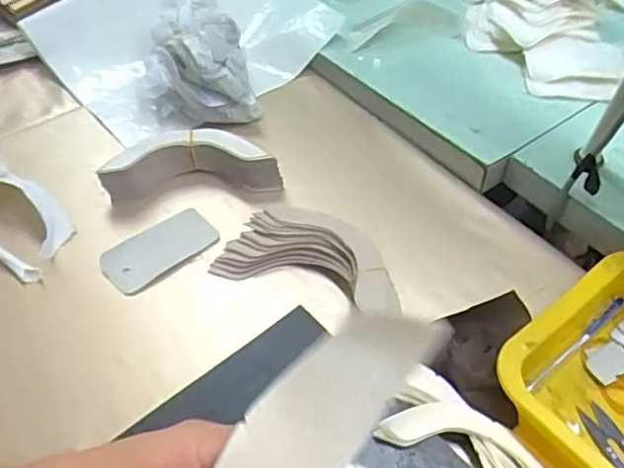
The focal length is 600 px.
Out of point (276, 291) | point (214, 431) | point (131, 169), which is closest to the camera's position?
point (214, 431)

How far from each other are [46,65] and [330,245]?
1.487 feet

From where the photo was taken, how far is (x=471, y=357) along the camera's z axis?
0.475 metres

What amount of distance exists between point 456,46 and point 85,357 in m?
0.550

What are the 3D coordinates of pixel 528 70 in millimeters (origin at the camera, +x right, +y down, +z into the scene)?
(250, -188, 695)

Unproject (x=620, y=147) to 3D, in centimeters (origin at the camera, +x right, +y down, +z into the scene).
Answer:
(30.8, -8.6, 60.2)

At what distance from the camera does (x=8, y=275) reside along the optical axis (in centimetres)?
53.2

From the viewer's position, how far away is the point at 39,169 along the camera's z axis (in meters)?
0.604

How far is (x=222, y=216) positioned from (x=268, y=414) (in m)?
0.344

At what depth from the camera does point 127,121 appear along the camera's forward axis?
67.1 cm

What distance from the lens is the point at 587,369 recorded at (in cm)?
48.1

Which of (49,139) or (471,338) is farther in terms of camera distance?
(49,139)

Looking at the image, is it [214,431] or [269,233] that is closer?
[214,431]

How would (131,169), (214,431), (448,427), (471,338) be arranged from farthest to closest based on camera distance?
(131,169)
(471,338)
(448,427)
(214,431)

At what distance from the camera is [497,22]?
73.9cm

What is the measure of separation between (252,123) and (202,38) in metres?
0.107

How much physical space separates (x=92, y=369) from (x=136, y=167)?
0.675 feet

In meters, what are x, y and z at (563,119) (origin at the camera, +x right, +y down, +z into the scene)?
(0.270, -0.123, 0.648)

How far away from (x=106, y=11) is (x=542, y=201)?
0.599 meters

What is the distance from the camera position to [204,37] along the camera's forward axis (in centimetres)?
66.4

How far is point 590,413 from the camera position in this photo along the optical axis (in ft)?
1.490

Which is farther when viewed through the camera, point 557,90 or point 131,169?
point 557,90

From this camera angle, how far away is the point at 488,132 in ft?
2.112
